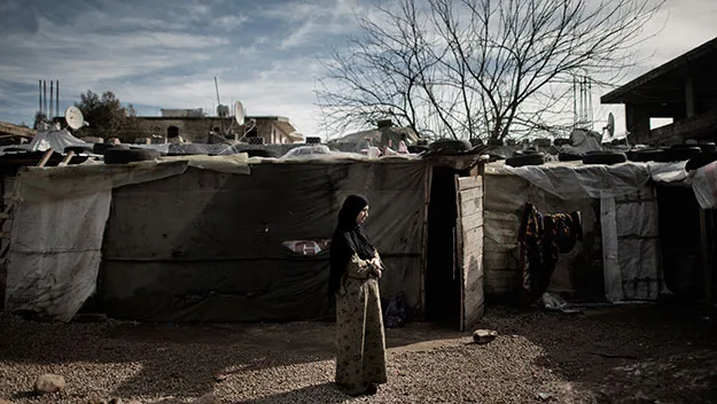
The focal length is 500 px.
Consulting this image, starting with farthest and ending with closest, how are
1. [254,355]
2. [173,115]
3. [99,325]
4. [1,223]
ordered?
[173,115], [1,223], [99,325], [254,355]

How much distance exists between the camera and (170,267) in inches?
274

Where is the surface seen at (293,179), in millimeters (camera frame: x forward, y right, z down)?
(6992, -920, -315)

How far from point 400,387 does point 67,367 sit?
11.1 ft

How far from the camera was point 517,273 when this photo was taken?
7.55 meters

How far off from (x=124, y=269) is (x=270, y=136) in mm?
23227

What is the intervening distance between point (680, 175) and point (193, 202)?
6.86 meters

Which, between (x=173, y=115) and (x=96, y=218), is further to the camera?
(x=173, y=115)

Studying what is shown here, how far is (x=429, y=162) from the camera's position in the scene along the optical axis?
691 centimetres

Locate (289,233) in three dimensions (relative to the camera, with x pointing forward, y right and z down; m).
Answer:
(6.95, -0.96, 0.44)

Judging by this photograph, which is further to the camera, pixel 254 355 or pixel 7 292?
pixel 7 292

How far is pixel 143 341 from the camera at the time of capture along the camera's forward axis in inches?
235

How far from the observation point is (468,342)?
18.9 ft

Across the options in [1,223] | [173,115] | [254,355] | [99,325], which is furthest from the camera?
[173,115]

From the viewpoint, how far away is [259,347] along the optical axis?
574cm

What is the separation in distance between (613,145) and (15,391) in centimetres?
1410

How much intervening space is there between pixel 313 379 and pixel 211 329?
252cm

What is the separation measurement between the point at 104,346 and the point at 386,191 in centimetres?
399

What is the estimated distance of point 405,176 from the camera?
701cm

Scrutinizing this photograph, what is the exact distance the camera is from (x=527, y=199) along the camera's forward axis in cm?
779

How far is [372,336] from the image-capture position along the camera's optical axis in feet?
13.9

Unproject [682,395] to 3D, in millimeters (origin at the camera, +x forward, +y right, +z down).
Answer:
(3916, 2549, 1523)

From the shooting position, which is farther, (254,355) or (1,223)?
(1,223)
